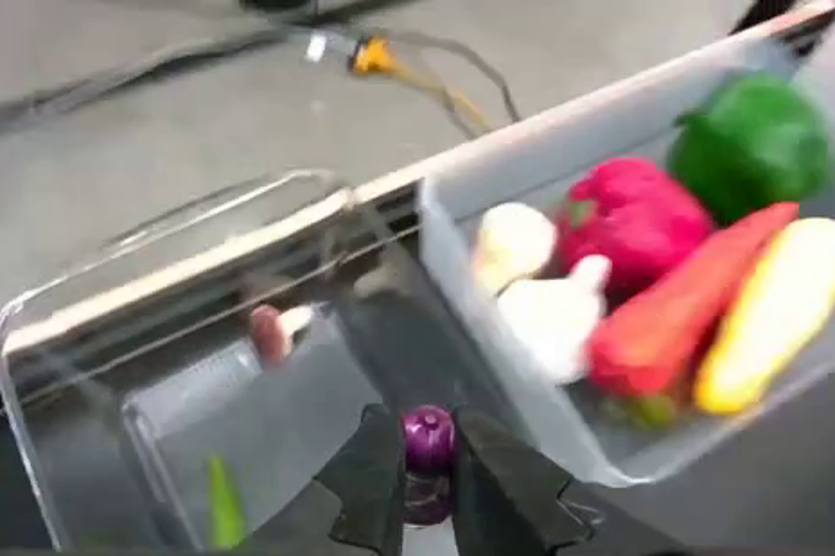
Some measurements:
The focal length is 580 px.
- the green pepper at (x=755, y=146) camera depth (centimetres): 32.4
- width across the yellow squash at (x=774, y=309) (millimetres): 41
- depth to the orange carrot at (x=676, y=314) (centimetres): 28.1
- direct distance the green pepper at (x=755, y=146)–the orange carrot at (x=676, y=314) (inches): 4.9
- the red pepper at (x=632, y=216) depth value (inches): 12.0
